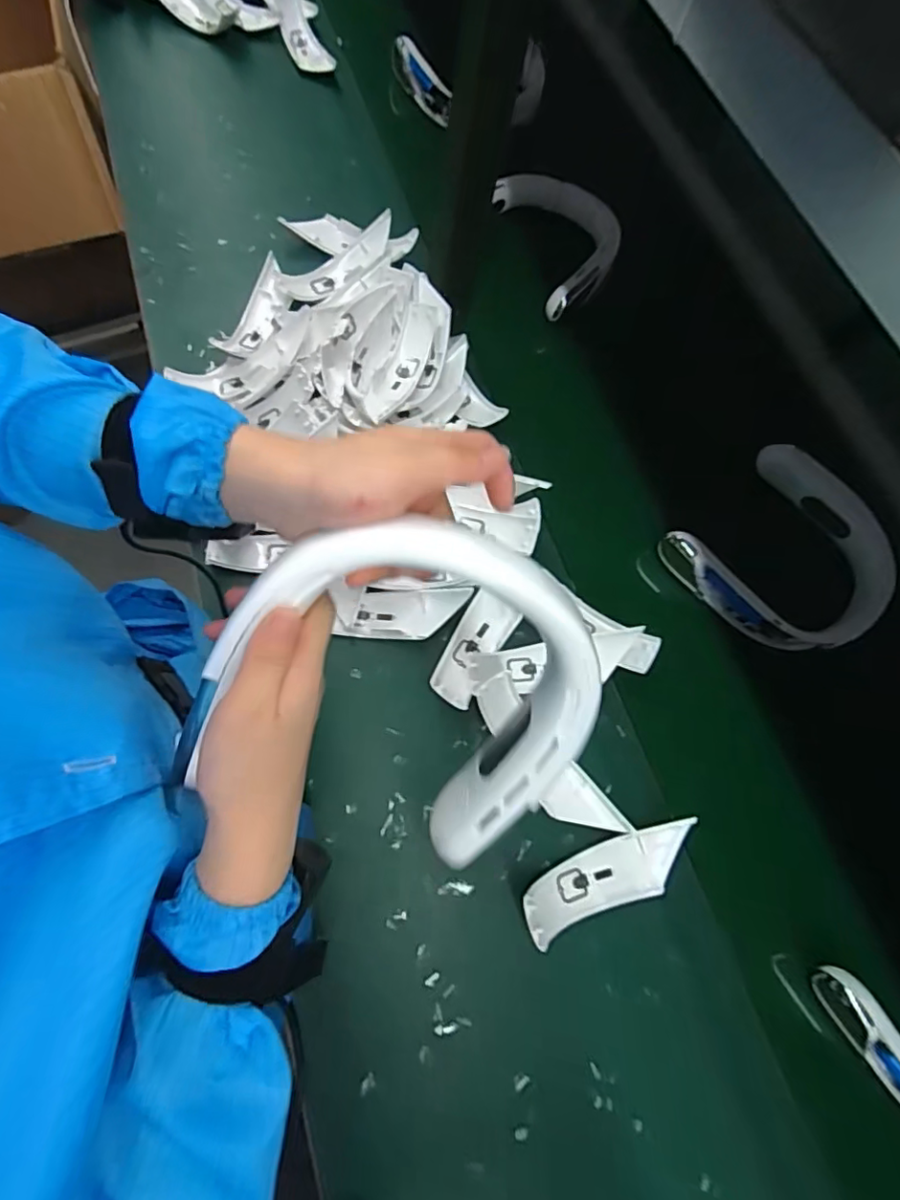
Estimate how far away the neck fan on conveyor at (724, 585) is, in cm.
62.1
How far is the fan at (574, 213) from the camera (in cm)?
77.7
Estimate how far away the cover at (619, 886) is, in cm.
50.3
